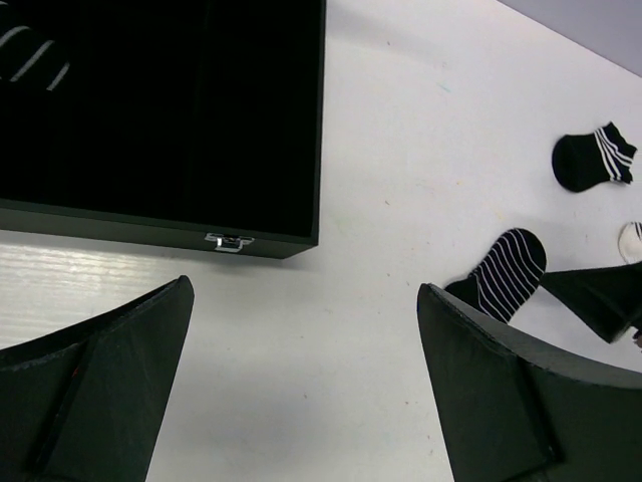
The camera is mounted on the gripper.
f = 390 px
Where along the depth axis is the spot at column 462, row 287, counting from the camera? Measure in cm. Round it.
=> 43 cm.
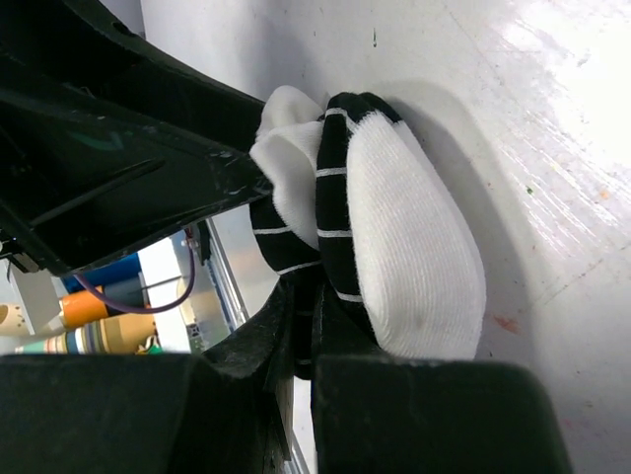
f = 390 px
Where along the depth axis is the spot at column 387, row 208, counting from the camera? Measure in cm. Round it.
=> 8 cm.
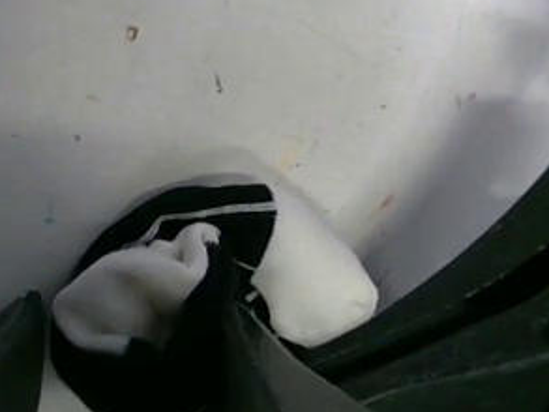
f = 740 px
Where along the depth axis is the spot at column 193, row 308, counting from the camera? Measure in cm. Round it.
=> 14 cm.
